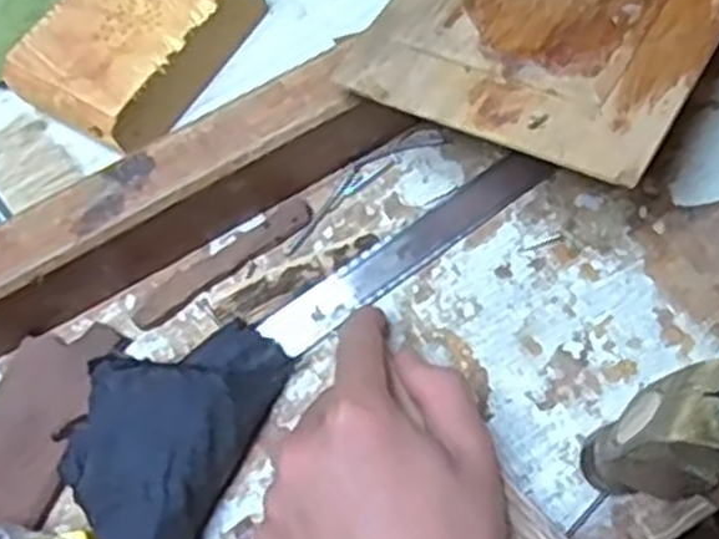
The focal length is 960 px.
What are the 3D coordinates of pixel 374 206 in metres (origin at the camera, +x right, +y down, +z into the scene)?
(0.009, -0.031, 0.479)

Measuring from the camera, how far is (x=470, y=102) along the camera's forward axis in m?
0.404

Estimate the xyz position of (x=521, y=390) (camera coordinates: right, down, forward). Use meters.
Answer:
(0.073, 0.054, 0.426)

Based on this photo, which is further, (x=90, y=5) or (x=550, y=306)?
(x=90, y=5)

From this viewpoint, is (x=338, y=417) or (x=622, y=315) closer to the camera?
(x=338, y=417)

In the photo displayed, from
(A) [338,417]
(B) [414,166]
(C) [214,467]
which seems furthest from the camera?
(B) [414,166]

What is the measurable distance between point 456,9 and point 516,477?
0.682 ft

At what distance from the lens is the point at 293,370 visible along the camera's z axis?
1.484ft

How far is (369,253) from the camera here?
46.0 centimetres

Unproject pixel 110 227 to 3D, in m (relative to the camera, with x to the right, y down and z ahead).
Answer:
(-0.106, -0.019, 0.451)

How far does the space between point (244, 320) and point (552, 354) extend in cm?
13.9

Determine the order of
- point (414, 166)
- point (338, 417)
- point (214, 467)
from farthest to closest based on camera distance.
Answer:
1. point (414, 166)
2. point (214, 467)
3. point (338, 417)

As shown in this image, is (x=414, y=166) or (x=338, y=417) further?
(x=414, y=166)

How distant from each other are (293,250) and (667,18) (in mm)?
207

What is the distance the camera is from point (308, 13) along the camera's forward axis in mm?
534

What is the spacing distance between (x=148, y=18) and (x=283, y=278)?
15.5 cm

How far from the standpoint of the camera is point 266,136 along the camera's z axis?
17.84 inches

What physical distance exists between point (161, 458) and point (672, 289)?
23.1 cm

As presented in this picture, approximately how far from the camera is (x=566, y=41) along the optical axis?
1.311ft

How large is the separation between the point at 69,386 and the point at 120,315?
3.9 centimetres

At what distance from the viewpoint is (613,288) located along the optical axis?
0.433m

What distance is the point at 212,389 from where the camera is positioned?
42.8cm

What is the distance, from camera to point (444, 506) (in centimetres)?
35.0
